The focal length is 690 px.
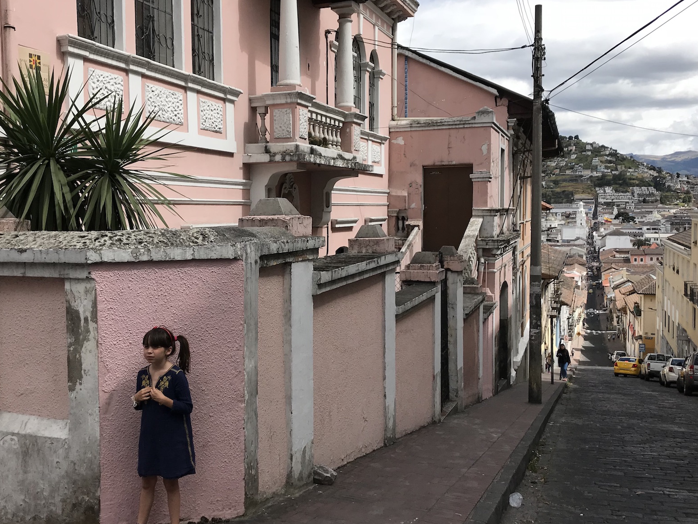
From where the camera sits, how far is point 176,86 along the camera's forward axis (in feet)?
30.4

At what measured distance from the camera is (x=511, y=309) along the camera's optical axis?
2115 centimetres

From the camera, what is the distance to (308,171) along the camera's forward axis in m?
13.6

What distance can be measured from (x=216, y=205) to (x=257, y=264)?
5816mm

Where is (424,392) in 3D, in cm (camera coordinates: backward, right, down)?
(-981, 107, 185)

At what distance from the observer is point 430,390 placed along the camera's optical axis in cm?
1006

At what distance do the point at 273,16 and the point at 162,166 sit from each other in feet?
15.5

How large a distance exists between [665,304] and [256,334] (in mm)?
55702

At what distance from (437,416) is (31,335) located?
7.19m

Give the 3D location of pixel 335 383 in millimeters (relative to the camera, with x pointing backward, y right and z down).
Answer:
(-6446, -128, 1133)

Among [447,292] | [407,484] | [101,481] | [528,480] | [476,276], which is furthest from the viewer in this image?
[476,276]

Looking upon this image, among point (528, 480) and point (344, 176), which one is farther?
point (344, 176)

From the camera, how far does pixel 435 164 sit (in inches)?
702

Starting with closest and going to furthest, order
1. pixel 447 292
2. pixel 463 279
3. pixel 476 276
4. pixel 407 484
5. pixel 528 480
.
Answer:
pixel 407 484
pixel 528 480
pixel 447 292
pixel 463 279
pixel 476 276

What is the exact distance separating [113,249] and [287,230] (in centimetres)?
164

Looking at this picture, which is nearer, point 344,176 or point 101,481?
point 101,481

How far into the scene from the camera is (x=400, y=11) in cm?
1802

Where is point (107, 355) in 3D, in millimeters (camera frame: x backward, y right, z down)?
(-4123, -1469, 568)

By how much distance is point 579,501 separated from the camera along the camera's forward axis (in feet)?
23.0

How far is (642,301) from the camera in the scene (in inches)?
2547

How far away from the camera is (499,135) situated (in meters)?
18.6

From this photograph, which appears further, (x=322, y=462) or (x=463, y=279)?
(x=463, y=279)

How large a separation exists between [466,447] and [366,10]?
11601 mm
